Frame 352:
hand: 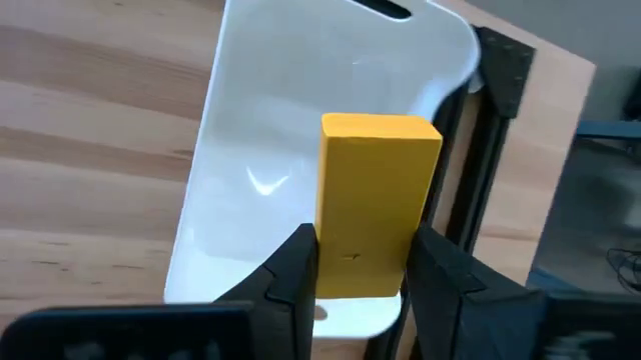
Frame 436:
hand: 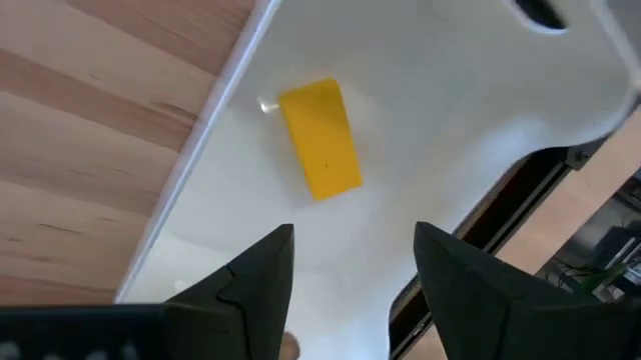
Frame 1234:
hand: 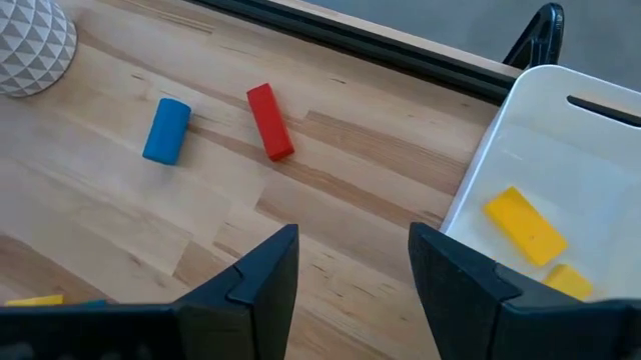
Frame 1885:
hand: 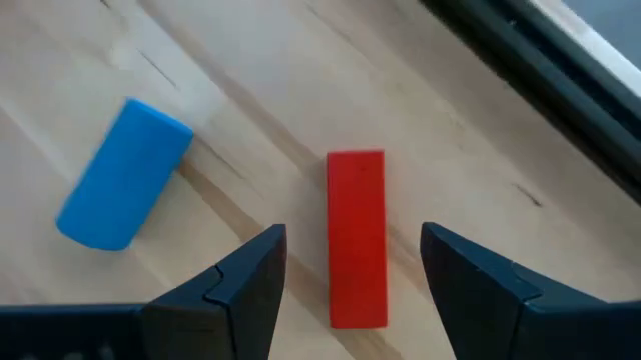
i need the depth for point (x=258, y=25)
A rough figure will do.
163 mm
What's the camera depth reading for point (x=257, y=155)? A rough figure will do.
161 mm
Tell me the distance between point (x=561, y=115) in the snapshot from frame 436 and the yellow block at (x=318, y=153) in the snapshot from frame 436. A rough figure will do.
116 mm
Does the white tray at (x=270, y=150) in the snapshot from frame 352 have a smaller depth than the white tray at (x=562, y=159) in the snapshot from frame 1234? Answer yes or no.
Yes
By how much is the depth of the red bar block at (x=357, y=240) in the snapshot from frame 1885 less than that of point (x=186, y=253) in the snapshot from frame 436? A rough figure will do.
63 mm
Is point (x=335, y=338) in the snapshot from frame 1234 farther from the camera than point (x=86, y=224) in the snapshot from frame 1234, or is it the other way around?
Point (x=86, y=224) in the snapshot from frame 1234
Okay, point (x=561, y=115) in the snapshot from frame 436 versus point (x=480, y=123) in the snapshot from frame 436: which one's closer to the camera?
Point (x=561, y=115) in the snapshot from frame 436
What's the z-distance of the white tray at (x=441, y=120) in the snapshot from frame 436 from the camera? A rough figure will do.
205 mm
